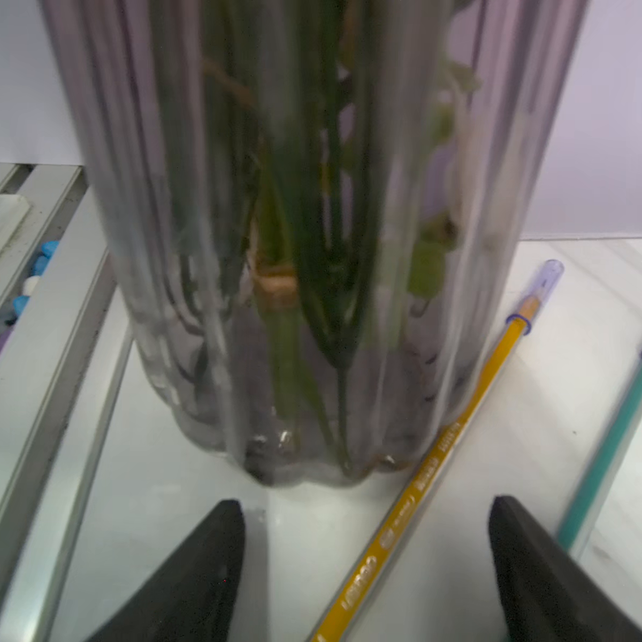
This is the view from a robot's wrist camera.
| hand-cam up/down offset from the gripper axis to the yellow pencil at [381, 547] | Down by 0.01 metres. |
